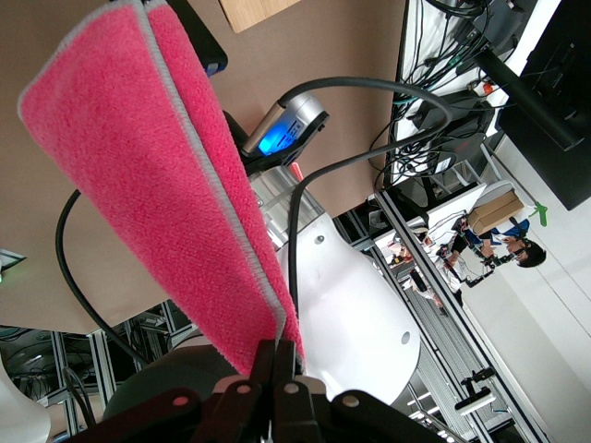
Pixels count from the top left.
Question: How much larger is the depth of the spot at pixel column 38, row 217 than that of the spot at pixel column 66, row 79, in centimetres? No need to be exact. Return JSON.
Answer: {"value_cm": 55}

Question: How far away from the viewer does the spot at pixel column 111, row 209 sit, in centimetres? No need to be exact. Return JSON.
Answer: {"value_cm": 18}

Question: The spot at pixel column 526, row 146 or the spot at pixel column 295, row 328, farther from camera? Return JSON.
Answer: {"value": "spot at pixel column 526, row 146"}

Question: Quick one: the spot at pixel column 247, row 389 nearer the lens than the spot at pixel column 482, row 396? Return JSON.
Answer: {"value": true}

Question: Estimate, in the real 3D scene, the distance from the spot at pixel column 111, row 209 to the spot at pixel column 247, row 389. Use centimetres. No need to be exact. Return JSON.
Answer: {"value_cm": 11}

